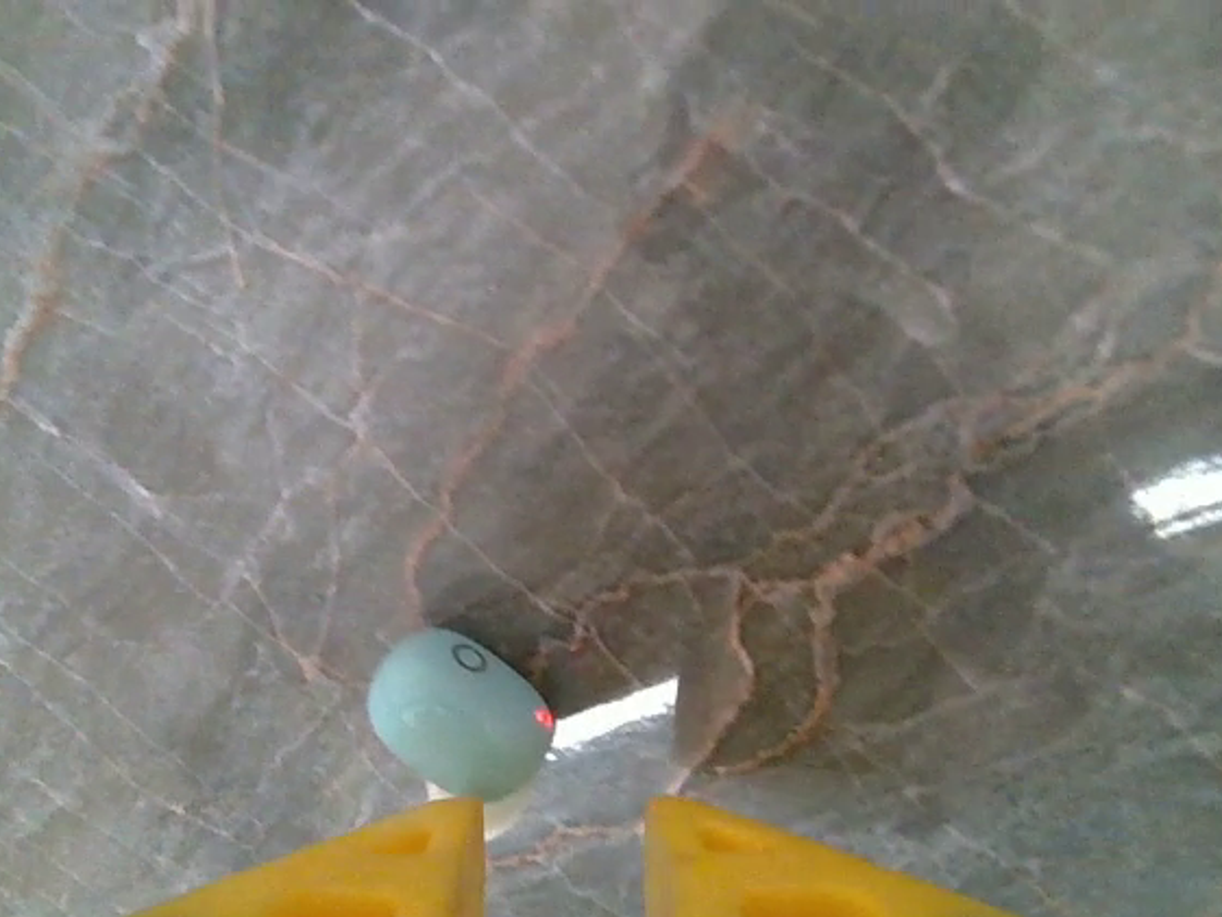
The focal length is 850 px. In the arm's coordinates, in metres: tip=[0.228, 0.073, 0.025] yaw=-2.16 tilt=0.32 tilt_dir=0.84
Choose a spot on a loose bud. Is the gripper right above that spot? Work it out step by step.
Loose bud: at (460, 715)
Going straight down, the gripper lands at: (595, 767)
Error right in the picture ≈ -0.013 m
Error up in the picture ≈ 0.012 m
Picture right, in the arm's axes = (cos(yaw), sin(yaw)) = (cos(-2.16), sin(-2.16)) = (-0.556, -0.831)
Picture up, in the arm's axes = (-sin(yaw), cos(yaw)) = (0.831, -0.556)
Move = error right × picture right + error up × picture up = -0.013 × (-0.556, -0.831) + 0.012 × (0.831, -0.556) = (0.017, 0.004) m
Goal = tip + move = (0.228, 0.073) + (0.017, 0.004) = (0.245, 0.077) m
Length of the move = √(0.017² + 0.004²) = 0.017 m
Lined up (within 0.02 m)? 0.017 < 0.02, so yes
